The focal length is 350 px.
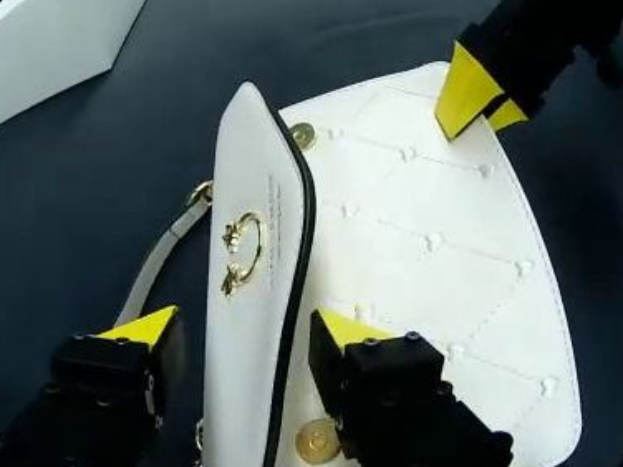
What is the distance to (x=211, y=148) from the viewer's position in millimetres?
261

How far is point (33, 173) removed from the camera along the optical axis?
0.981 ft

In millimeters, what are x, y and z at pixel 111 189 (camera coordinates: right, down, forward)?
(-169, -35, 263)

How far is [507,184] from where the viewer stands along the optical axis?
0.464 ft

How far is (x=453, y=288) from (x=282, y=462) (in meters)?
0.091

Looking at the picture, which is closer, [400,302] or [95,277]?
[400,302]

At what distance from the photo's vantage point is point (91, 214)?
0.254 metres

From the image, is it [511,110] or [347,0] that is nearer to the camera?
[511,110]

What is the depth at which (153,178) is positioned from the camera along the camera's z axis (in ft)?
0.847

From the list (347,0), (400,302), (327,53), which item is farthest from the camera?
(347,0)

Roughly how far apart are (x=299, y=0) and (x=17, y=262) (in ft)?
1.375

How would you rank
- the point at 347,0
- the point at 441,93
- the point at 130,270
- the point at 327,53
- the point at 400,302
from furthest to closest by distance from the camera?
1. the point at 347,0
2. the point at 327,53
3. the point at 130,270
4. the point at 441,93
5. the point at 400,302

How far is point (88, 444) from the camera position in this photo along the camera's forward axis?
0.177 ft

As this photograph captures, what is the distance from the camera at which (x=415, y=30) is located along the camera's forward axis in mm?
284

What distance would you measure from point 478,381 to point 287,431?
7.2 cm

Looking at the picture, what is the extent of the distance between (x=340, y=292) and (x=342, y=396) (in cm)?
5.7

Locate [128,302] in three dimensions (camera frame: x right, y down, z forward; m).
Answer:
(-0.119, 0.049, 0.209)

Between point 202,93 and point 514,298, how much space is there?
29.5 centimetres

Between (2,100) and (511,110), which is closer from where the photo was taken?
(511,110)

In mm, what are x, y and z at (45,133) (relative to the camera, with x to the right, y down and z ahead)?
(-327, -119, 331)

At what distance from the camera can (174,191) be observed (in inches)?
9.78

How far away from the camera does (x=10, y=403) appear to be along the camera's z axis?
0.183 meters

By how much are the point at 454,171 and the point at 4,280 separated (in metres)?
0.376
